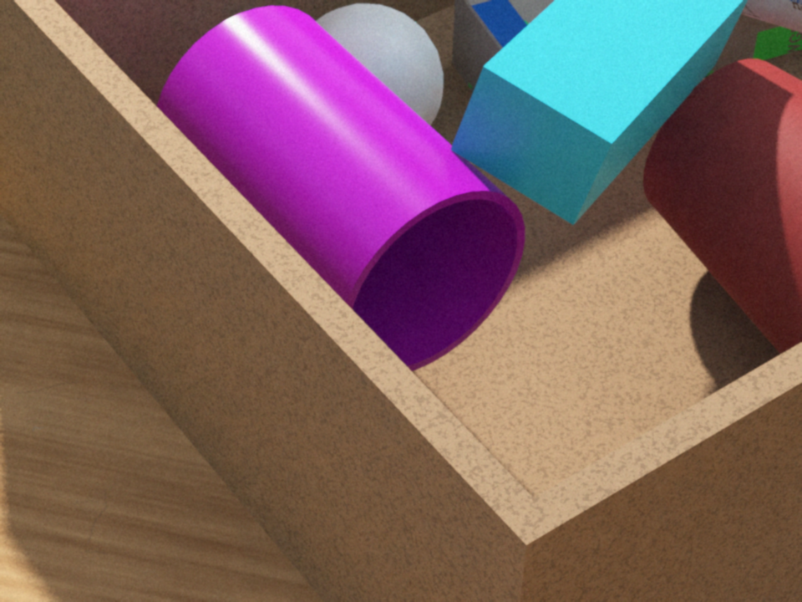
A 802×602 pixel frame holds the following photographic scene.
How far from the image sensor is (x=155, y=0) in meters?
0.679

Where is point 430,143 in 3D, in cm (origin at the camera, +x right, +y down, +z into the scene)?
(0.9, -4.6, 57.4)

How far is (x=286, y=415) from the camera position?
0.541 m

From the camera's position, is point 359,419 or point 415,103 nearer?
point 359,419

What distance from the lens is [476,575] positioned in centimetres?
47.8

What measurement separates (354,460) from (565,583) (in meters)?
0.071

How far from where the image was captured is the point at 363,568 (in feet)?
1.774

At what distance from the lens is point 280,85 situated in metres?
0.587

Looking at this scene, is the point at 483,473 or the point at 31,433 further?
the point at 31,433

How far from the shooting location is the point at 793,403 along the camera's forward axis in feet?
1.600

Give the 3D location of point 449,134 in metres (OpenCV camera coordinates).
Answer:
(0.018, -0.062, 0.723)

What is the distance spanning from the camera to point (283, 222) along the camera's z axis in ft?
1.874

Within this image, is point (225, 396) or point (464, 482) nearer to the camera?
point (464, 482)

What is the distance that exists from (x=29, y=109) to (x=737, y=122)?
0.223 meters

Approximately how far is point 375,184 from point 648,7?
109mm

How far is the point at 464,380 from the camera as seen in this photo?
639 mm

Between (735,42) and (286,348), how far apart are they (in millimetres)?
293

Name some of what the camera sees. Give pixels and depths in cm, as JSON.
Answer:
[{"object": "block", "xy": [588, 93], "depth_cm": 56.1}]
